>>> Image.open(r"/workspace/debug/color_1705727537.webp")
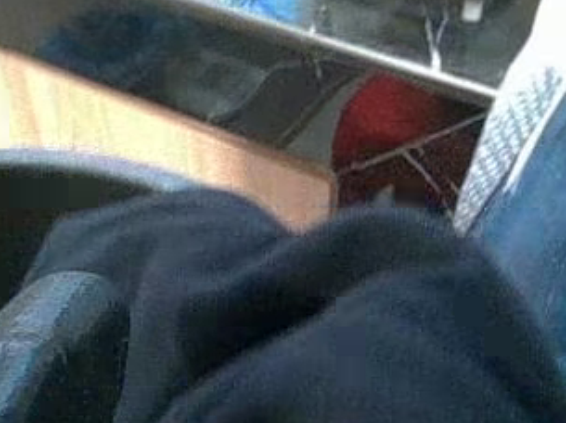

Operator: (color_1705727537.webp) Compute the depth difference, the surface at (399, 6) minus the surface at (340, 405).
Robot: ~37.5 cm
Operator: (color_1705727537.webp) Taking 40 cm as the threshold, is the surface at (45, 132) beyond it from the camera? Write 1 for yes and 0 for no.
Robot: 1
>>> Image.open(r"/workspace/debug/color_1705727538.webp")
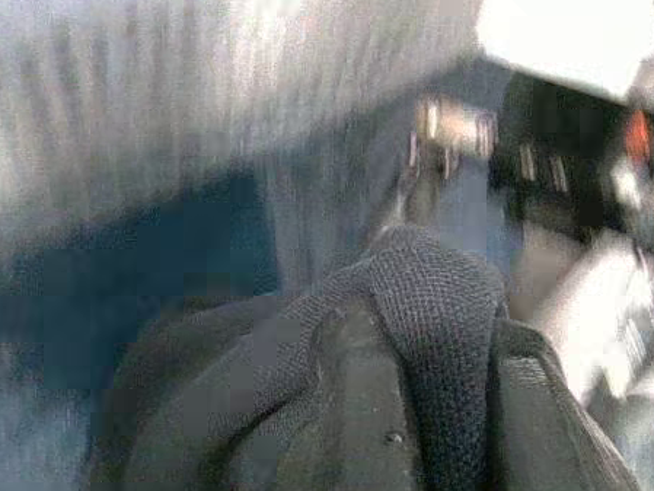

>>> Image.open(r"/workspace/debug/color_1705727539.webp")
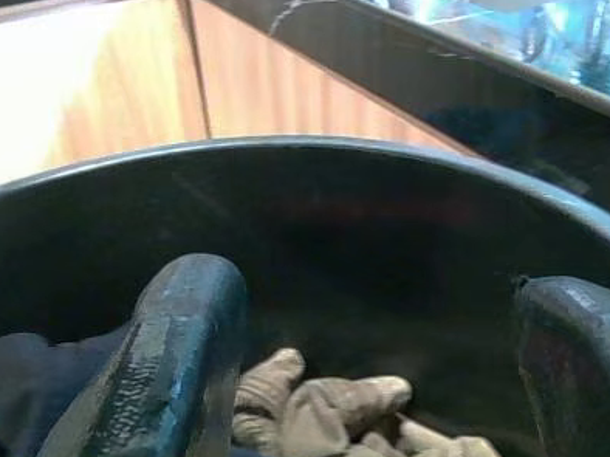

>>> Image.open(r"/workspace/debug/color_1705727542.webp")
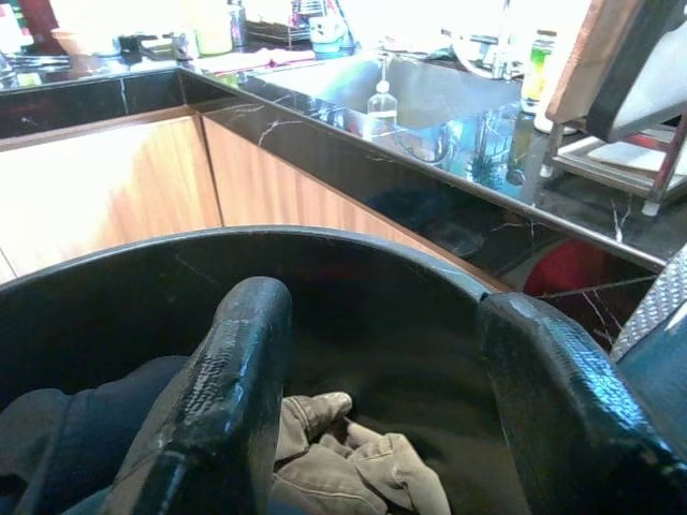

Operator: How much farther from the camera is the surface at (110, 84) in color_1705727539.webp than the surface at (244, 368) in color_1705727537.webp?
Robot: 109.1 cm
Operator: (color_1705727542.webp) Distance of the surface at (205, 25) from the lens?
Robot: ~118.4 cm
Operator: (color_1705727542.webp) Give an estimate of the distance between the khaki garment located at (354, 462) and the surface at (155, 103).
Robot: ~108.9 cm
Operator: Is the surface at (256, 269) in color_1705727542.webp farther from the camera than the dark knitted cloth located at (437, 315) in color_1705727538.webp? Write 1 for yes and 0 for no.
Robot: 1
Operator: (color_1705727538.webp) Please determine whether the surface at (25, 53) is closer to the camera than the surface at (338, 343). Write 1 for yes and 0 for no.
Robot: 0
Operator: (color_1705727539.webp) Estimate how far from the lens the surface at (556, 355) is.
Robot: ~8.5 cm
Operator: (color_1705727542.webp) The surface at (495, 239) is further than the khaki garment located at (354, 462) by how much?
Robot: ~19.3 cm
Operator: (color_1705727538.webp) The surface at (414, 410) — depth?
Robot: ~6.4 cm
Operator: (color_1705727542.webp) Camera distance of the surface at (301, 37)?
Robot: ~131.7 cm
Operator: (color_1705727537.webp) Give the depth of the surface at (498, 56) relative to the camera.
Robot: ~42.7 cm
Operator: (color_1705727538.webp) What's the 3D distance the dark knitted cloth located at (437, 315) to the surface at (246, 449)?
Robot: ~4.6 cm
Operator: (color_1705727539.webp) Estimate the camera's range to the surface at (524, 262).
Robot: ~24.3 cm
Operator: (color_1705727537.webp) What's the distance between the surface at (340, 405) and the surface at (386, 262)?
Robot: ~3.1 cm
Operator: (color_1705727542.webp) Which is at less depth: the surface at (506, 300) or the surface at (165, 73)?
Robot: the surface at (506, 300)
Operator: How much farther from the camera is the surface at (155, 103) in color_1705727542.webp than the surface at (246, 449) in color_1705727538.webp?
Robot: 99.5 cm
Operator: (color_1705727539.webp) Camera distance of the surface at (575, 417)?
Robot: ~7.9 cm
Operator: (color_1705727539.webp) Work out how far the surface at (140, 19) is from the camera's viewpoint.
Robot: ~117.4 cm
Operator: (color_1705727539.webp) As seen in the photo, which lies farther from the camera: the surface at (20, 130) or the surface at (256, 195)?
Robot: the surface at (20, 130)
